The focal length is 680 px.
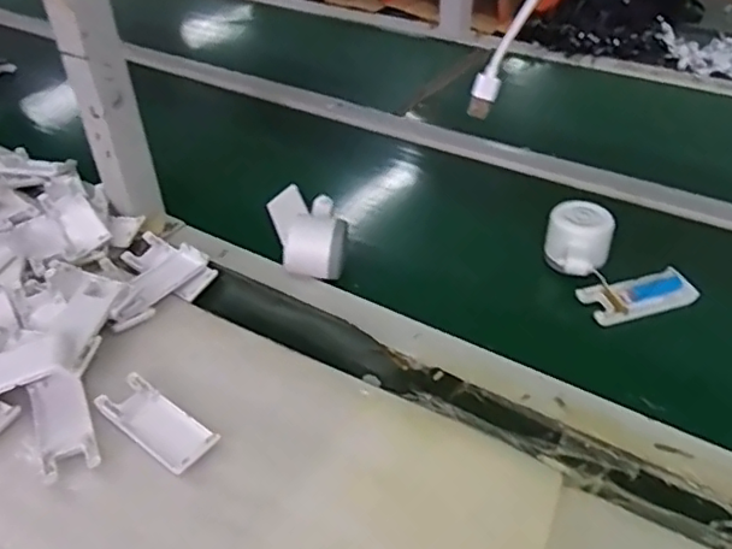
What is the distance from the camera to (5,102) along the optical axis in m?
1.02

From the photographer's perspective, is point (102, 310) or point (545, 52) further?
point (545, 52)

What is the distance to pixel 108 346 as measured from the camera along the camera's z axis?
575 mm

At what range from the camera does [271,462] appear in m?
0.48

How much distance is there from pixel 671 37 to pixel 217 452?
996 mm

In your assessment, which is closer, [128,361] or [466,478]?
[466,478]

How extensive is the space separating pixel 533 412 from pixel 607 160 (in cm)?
56.5

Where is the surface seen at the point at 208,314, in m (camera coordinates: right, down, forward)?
(-0.142, 0.036, 0.612)

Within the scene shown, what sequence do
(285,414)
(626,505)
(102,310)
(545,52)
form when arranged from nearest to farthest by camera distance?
(626,505)
(285,414)
(102,310)
(545,52)

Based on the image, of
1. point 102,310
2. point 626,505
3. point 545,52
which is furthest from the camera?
point 545,52

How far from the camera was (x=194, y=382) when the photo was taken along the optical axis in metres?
0.55

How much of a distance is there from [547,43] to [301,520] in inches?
35.69

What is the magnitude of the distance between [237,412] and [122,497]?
0.330 ft

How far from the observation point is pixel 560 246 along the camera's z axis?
0.64m

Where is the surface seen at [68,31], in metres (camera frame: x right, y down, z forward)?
(-0.268, -0.218, 0.610)

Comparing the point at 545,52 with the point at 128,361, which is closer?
the point at 128,361

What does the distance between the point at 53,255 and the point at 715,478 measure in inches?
23.08

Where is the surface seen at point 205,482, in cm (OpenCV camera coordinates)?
(-11.1, 14.4, 47.0)

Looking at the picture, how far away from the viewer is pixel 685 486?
467 millimetres

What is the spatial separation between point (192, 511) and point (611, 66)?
912mm

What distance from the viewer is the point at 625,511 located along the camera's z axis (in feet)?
1.48

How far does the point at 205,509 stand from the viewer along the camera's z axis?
1.482ft

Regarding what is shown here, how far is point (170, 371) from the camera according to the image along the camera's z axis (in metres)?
0.56
